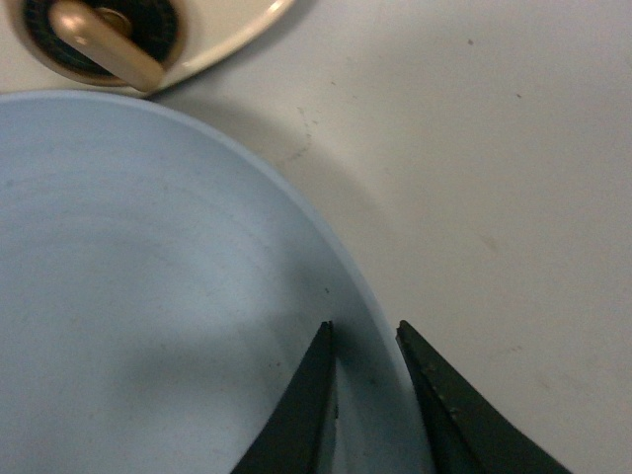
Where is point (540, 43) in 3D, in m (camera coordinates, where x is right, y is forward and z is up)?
(0.074, 0.128, 0.065)

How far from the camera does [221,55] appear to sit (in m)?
0.12

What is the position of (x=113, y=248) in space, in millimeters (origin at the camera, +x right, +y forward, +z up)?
(-61, 118, -2)

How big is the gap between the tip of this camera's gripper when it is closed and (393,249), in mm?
32

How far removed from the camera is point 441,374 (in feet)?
0.25

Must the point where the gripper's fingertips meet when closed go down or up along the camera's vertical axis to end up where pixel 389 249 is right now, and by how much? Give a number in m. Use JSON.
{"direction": "up", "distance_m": 0.020}

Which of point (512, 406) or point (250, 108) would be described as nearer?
point (512, 406)

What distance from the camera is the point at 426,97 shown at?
13.0cm

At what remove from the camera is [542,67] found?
0.13 m

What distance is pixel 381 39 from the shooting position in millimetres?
136

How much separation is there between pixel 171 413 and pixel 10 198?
0.08 metres

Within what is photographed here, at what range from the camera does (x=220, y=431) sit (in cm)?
10.4

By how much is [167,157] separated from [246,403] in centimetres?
7.0

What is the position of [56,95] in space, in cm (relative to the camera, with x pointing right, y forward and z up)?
(-6.9, 10.3, 3.9)

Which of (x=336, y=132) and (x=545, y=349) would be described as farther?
(x=336, y=132)

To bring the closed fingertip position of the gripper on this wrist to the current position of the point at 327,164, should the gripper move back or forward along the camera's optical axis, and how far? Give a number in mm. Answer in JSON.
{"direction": "forward", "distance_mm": 27}

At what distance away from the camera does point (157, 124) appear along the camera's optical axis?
0.334 ft

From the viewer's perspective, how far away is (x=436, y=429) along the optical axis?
0.214ft

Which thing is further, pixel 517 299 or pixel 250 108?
pixel 250 108

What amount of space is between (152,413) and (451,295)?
91 millimetres

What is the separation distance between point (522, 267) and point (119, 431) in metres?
0.12

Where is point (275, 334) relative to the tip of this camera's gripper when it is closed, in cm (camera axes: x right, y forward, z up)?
(-1.9, 0.6, -0.2)

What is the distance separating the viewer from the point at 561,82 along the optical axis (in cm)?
12.5

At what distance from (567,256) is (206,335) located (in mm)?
106

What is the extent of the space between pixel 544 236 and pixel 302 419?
0.09 meters
